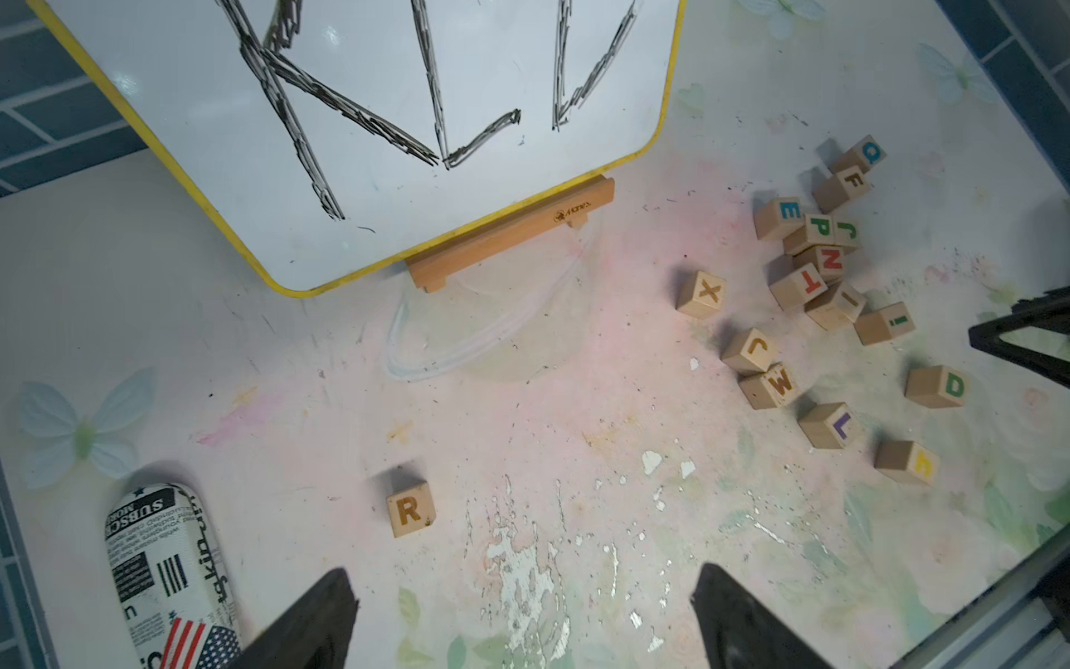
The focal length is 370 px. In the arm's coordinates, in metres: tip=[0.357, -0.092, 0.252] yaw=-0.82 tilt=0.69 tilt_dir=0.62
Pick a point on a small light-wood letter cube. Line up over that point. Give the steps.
Small light-wood letter cube: at (830, 426)
Going straight down, the gripper lands at: (494, 480)
Offset right in the image ≈ 0.301 m
Offset up in the image ≈ 0.042 m
Image right, in the arm's axes = (cos(yaw), sin(yaw)) = (cos(-0.82), sin(-0.82)) = (0.682, -0.731)
Image up, in the arm's axes = (-sin(yaw), cos(yaw)) = (0.731, 0.682)
Move = offset right × image right + offset up × image up = 0.301 × (0.682, -0.731) + 0.042 × (0.731, 0.682) = (0.236, -0.191) m
Goal = tip + move = (0.357, -0.092) + (0.236, -0.191) = (0.593, -0.283) m
Distance to move = √(0.236² + (-0.191)²) = 0.304 m
Already lined up (within 0.02 m)? 0.304 ≥ 0.02, so no
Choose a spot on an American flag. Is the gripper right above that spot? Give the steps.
American flag: at (198, 646)
Going straight down, the gripper lands at: (494, 480)
Offset right in the image ≈ -0.205 m
Offset up in the image ≈ -0.100 m
Image right, in the arm's axes = (cos(yaw), sin(yaw)) = (cos(-0.82), sin(-0.82)) = (0.682, -0.731)
Image up, in the arm's axes = (-sin(yaw), cos(yaw)) = (0.731, 0.682)
Move = offset right × image right + offset up × image up = -0.205 × (0.682, -0.731) + (-0.100) × (0.731, 0.682) = (-0.213, 0.082) m
Goal = tip + move = (0.357, -0.092) + (-0.213, 0.082) = (0.144, -0.010) m
Distance to move = √((-0.213)² + 0.082²) = 0.228 m
Lined up (within 0.02 m)? 0.228 ≥ 0.02, so no
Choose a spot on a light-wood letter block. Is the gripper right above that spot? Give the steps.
Light-wood letter block: at (908, 463)
Going straight down, the gripper lands at: (494, 480)
Offset right in the image ≈ 0.374 m
Offset up in the image ≈ 0.012 m
Image right, in the arm's axes = (cos(yaw), sin(yaw)) = (cos(-0.82), sin(-0.82)) = (0.682, -0.731)
Image up, in the arm's axes = (-sin(yaw), cos(yaw)) = (0.731, 0.682)
Move = offset right × image right + offset up × image up = 0.374 × (0.682, -0.731) + 0.012 × (0.731, 0.682) = (0.264, -0.265) m
Goal = tip + move = (0.357, -0.092) + (0.264, -0.265) = (0.621, -0.357) m
Distance to move = √(0.264² + (-0.265)²) = 0.374 m
Lined up (within 0.02 m)? 0.374 ≥ 0.02, so no
